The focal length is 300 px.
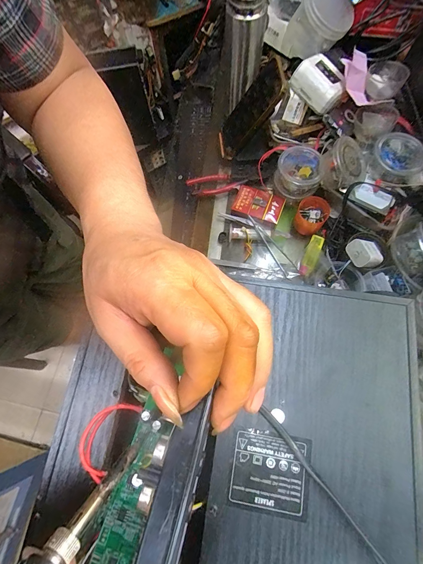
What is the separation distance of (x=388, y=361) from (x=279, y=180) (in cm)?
37.1

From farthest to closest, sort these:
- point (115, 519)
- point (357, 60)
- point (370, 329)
point (357, 60)
point (370, 329)
point (115, 519)

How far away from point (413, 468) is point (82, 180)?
325 millimetres

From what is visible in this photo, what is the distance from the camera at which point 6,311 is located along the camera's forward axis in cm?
59.3

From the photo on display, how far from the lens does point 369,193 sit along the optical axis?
490 millimetres

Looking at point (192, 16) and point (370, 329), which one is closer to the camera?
point (370, 329)

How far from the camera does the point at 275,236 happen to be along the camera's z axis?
53.6cm

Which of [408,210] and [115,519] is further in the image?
[408,210]

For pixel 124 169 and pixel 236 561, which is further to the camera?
pixel 124 169

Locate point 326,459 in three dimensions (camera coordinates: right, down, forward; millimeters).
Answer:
(79, 122, 204)

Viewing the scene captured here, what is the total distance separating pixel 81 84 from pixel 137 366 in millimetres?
298

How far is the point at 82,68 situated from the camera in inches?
12.03

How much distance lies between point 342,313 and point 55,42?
1.142 ft

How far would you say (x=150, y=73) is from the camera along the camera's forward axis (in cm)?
87.5

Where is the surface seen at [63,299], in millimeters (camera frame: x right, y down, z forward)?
(-417, 49, 833)

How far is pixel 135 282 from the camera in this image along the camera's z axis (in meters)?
0.148

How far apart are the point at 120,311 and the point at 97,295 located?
0.053 feet

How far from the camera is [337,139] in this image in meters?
0.477

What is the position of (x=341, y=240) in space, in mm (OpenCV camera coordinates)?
(225, -71, 511)

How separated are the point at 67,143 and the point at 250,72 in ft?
1.357

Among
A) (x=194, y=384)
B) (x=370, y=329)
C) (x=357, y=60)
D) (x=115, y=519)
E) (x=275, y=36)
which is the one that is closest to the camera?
(x=194, y=384)

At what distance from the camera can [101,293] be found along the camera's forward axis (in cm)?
16.5

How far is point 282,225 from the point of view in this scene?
1.804 ft
